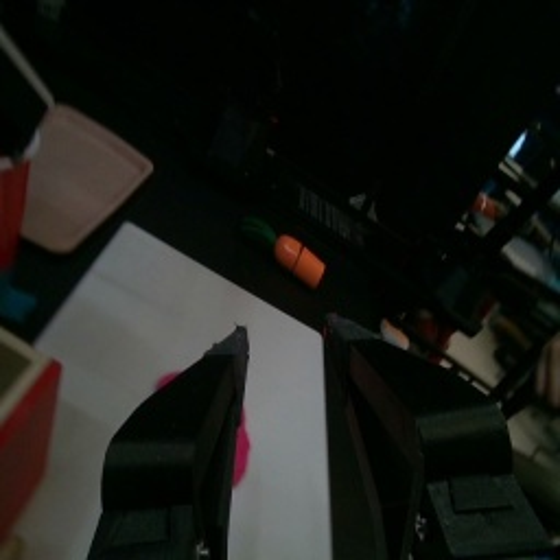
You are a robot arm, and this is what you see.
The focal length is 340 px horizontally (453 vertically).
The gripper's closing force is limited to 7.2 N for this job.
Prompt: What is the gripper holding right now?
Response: Nothing

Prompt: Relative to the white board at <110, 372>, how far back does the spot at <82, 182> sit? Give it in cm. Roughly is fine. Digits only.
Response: 13

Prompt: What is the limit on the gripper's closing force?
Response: 7.2 N

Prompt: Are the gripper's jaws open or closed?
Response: The gripper's jaws are open, with a gap between the two fingertips.

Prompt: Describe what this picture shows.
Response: A dim, tilted view past two black gripper fingers shows a white sheet or board on a dark surface, with a pink item, an orange toy carrot with a green top, a beige tray and a red-sided box around it.

